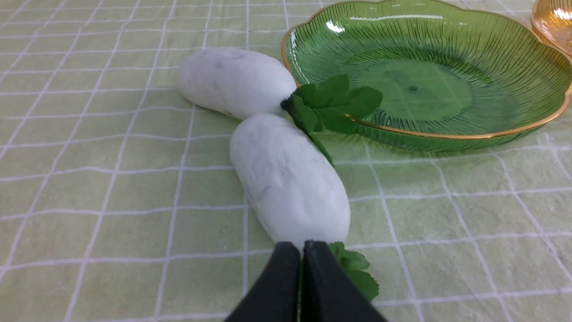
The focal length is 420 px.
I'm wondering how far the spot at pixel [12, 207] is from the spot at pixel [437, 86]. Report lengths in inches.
14.3
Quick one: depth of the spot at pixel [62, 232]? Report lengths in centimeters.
27.6
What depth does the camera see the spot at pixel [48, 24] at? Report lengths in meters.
0.507
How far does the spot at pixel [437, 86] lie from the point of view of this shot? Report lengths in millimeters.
407
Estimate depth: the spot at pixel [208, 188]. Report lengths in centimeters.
30.6
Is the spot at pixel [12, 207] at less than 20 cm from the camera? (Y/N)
N
